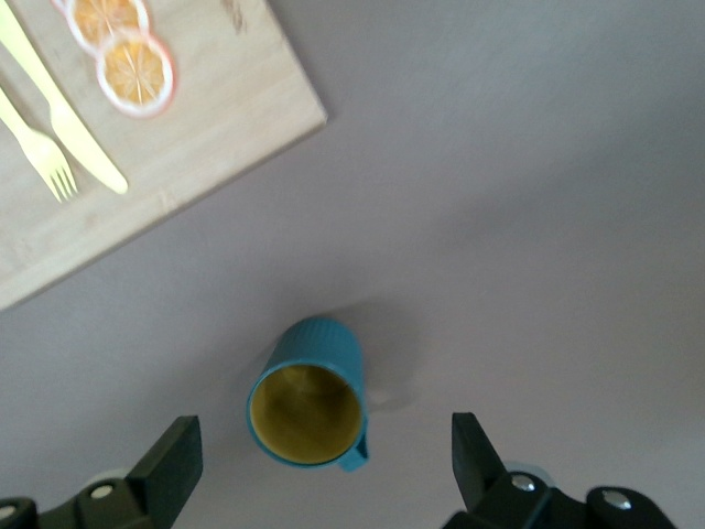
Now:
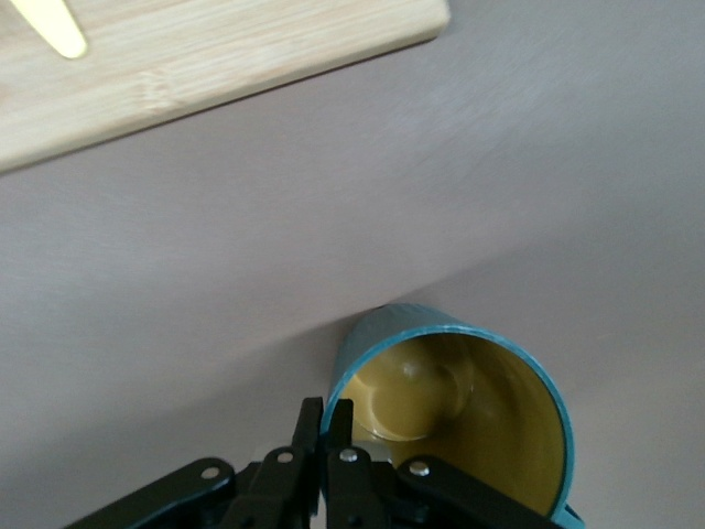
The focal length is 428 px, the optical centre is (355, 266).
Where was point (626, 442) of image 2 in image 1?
[514, 361]
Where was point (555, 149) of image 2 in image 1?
[419, 176]
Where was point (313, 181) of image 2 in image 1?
[268, 228]
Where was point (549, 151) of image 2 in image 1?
[415, 179]
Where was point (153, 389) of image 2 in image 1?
[203, 363]
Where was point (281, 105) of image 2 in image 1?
[239, 187]
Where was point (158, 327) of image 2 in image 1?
[198, 328]
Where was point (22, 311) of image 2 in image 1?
[126, 329]
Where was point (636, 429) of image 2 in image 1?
[519, 352]
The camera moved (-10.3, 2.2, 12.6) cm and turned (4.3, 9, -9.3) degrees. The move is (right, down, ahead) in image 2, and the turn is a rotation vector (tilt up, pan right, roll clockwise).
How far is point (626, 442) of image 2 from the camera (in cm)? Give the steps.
Match in image 1: (514, 361)
Lens distortion: small
Corrected for the turn = (514, 361) rotated by (-4.3, -9, 9.3) degrees = (425, 409)
Parallax in x = 425 - 626 = -201 px
Pixels from centre = 425 - 355 = 70 px
Depth = (focal length × move right - pixels from centre × move ahead) / parallax = (428 × (-10.3) - 70 × 12.6) / (-201) = (-4408.4 - 882) / (-201) = -5290.4 / (-201) = 26.3 cm
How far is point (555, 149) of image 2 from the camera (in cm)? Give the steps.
Match in image 1: (419, 176)
Lens distortion: small
Corrected for the turn = (419, 176) rotated by (-4.3, -9, 9.3) degrees = (362, 216)
Parallax in x = 362 - 555 = -193 px
Pixels from centre = 362 - 355 = 7 px
Depth = (focal length × move right - pixels from centre × move ahead) / parallax = (428 × (-10.3) - 7 × 12.6) / (-193) = (-4408.4 - 88.2) / (-193) = -4496.6 / (-193) = 23.3 cm
